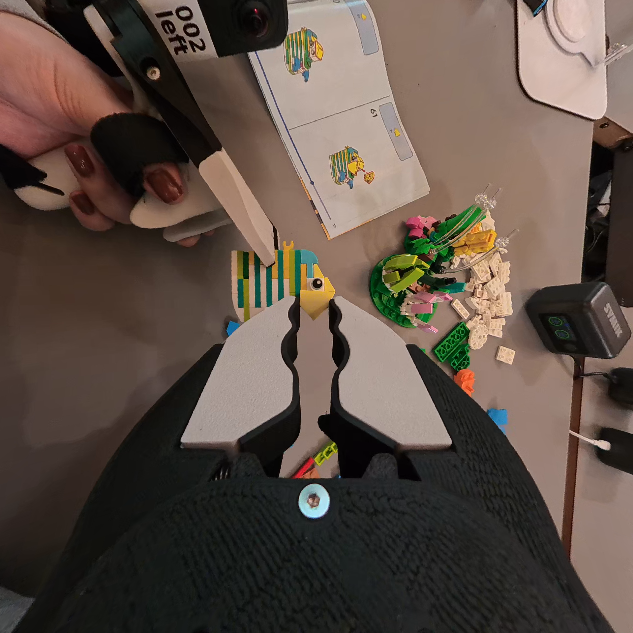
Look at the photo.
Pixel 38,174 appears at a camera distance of 14.2 cm.
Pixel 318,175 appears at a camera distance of 23.6 cm.
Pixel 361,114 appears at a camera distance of 24.9 cm.
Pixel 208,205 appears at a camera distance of 14.0 cm.
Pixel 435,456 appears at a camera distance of 6.1 cm.
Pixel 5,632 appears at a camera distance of 16.4 cm.
